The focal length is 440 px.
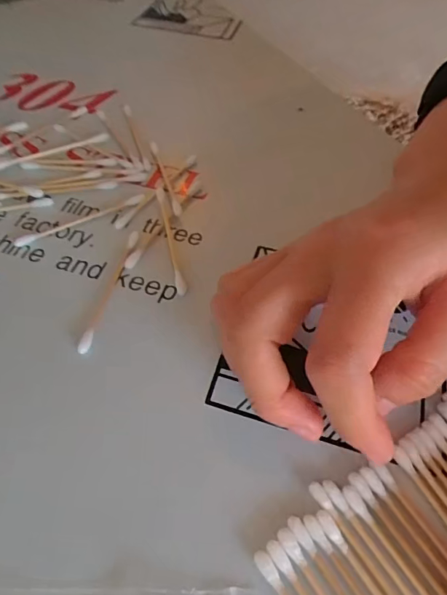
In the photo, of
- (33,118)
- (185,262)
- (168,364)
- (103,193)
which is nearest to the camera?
(168,364)

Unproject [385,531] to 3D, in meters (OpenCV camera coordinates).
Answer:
(0.053, 0.077, 0.144)

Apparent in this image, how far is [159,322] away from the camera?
0.195m

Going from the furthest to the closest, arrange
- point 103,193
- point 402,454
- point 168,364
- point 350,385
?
point 103,193, point 168,364, point 402,454, point 350,385

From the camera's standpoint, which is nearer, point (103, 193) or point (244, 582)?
point (244, 582)

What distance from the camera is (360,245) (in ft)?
0.460

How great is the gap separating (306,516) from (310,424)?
3.0cm

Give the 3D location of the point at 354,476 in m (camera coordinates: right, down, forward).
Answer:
(0.046, 0.063, 0.155)

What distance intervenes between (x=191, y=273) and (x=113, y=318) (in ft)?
0.144

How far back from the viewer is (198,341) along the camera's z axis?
0.188 metres

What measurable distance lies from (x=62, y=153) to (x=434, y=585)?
0.277m

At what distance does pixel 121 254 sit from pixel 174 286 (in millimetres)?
34

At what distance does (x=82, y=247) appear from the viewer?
0.224 meters

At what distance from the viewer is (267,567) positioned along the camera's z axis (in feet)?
0.454

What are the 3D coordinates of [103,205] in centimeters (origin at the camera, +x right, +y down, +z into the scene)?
(-6.7, -5.1, 24.2)

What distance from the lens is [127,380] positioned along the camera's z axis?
0.179 metres

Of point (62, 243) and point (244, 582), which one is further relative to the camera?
point (62, 243)

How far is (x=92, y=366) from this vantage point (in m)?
0.181

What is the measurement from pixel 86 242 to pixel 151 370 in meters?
0.084

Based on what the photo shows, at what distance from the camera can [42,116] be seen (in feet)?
0.966

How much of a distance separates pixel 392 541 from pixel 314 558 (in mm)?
26

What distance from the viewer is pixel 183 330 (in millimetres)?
192

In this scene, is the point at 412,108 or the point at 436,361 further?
the point at 412,108
